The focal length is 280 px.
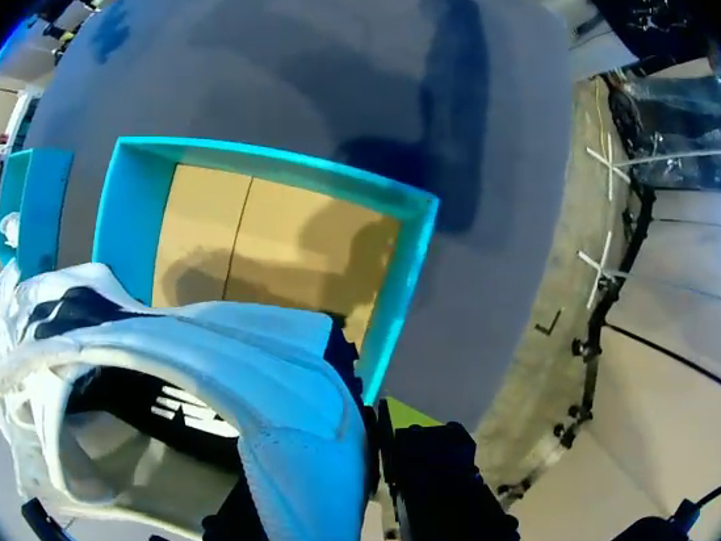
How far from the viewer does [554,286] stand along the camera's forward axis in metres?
1.151

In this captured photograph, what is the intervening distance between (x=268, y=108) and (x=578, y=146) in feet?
5.159

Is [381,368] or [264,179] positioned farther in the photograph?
[264,179]

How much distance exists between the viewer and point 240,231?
1.165 ft

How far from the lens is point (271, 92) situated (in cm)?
33.9

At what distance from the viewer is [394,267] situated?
1.056 ft

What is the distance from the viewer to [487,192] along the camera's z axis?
13.95 inches

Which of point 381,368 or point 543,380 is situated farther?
point 543,380

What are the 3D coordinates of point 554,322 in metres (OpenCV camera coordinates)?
(1.013, 0.249, 1.171)

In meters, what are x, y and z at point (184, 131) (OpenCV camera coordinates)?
(-0.283, -0.231, 0.343)

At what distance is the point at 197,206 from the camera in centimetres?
35.0

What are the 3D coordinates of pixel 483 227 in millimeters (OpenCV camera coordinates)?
(172, -62, 359)

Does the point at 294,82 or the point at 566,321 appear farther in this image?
the point at 566,321

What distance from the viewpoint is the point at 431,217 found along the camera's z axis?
0.220 metres

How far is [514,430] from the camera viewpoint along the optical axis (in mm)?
1249

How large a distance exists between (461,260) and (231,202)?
32.7cm

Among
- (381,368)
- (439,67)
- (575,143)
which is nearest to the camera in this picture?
(381,368)

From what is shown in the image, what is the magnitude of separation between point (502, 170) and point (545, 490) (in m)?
2.160

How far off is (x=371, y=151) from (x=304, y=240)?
0.149m

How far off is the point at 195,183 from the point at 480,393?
1.799 feet

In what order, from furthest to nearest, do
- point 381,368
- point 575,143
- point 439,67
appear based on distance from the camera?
point 575,143, point 439,67, point 381,368

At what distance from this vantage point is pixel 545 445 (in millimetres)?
1271

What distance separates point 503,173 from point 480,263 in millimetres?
139
